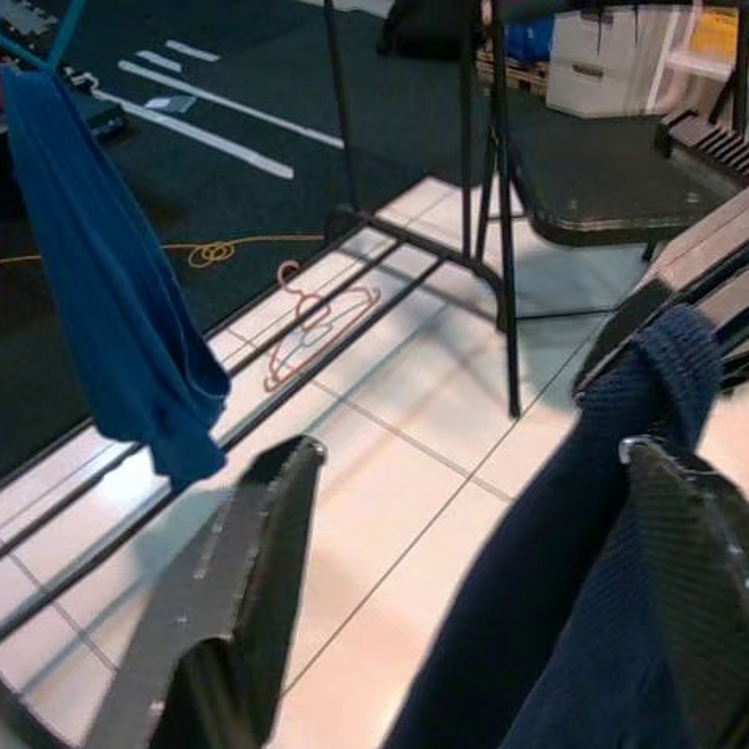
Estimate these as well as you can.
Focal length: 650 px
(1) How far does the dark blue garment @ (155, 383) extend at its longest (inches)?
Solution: 19.9 in.
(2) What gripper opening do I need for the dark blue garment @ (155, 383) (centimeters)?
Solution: 12.0 cm.
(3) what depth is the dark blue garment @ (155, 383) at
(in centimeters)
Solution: 76.1 cm.
